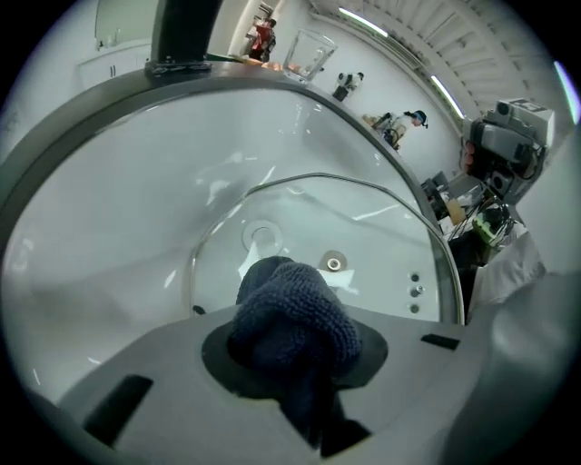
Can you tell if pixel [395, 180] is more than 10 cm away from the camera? Yes
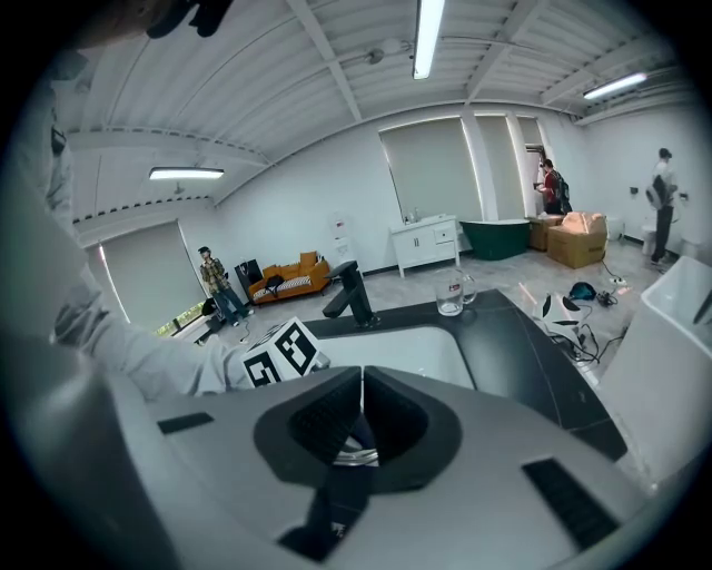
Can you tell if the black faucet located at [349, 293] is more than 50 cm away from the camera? No
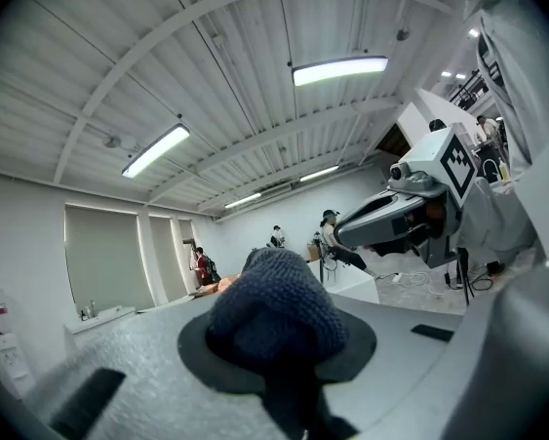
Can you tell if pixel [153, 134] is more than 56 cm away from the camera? Yes
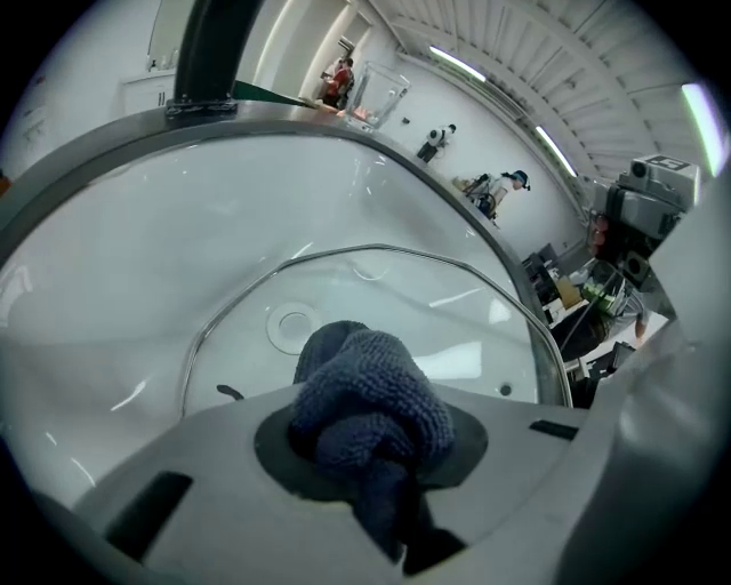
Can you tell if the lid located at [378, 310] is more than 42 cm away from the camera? No
